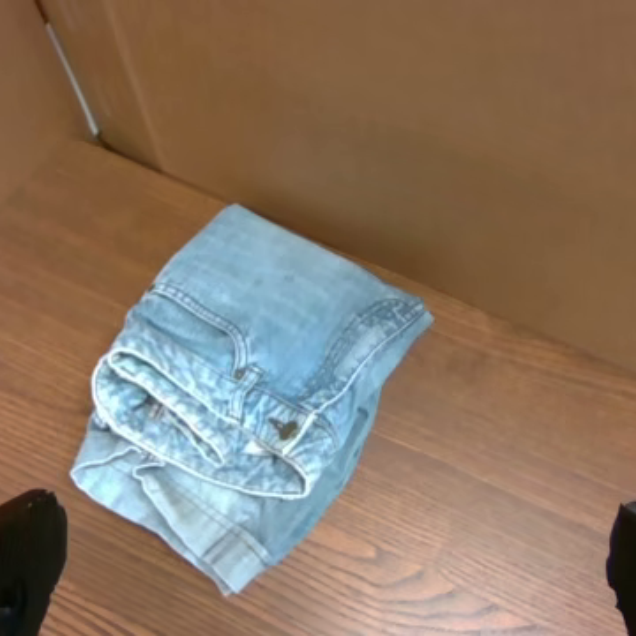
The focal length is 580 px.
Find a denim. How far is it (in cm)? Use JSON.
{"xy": [262, 343], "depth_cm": 48.1}
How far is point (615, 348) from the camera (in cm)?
54.0
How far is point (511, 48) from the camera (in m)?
0.33
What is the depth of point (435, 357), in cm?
55.0
